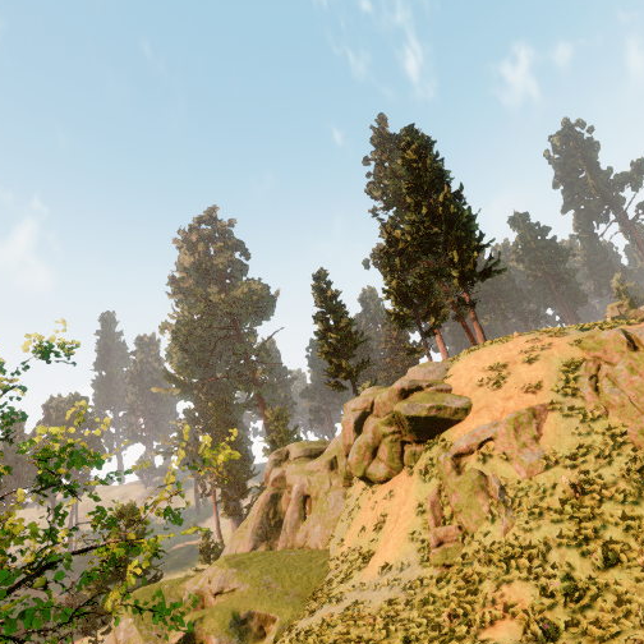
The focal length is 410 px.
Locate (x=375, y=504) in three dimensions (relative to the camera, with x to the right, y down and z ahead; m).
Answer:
(2.55, 8.63, 18.75)

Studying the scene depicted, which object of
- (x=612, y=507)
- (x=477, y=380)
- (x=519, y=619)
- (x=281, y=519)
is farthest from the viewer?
(x=281, y=519)

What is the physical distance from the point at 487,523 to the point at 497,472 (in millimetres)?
1812

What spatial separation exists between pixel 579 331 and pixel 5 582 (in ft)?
63.3

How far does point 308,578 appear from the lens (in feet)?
60.3

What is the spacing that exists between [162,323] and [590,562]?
6826cm

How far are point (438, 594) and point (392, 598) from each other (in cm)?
176

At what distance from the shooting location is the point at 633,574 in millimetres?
8467

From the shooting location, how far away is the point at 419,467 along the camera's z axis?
1684cm

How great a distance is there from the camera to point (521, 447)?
13345 millimetres

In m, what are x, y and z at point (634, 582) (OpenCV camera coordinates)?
(7.03, 5.85, 8.41)

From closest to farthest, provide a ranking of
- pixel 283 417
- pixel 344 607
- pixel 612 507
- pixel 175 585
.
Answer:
pixel 612 507
pixel 344 607
pixel 175 585
pixel 283 417

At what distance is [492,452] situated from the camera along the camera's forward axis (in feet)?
46.6

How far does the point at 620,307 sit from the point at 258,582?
71635 millimetres

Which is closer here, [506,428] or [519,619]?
[519,619]

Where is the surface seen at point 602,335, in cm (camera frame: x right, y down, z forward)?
(1044, 51, 1444)

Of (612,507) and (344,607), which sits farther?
(344,607)

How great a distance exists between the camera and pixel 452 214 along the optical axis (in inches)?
960

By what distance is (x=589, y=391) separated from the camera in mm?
13411

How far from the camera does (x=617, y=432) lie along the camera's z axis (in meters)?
11.8

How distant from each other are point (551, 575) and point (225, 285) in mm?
74857

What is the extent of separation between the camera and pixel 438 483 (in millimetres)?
15163

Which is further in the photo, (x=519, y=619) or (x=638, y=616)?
(x=519, y=619)
